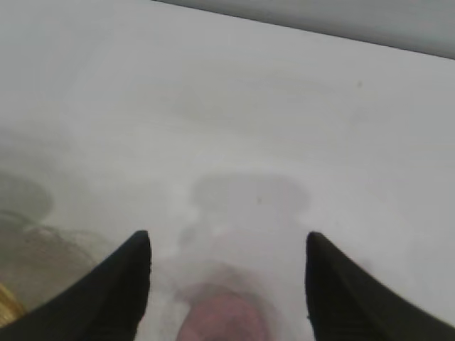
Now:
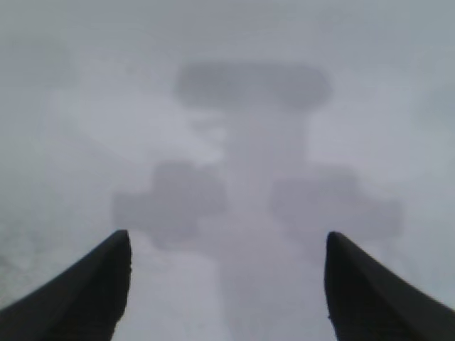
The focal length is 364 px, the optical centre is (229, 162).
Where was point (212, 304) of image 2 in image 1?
out of view
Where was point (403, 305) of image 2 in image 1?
on the gripper
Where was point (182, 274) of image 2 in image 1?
out of view
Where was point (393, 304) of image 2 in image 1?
on the gripper
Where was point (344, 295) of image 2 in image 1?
on the gripper
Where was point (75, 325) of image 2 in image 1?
on the gripper
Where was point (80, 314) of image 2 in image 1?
on the gripper
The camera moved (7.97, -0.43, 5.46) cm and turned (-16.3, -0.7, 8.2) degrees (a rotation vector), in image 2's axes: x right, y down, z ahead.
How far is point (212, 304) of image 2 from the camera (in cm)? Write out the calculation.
Match in image 1: out of view, so can't triangulate
Estimated depth ≈ 21.5 cm
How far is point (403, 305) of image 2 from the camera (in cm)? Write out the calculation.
Match in image 1: it moves with the camera, so can't triangulate
Estimated depth ≈ 7.9 cm
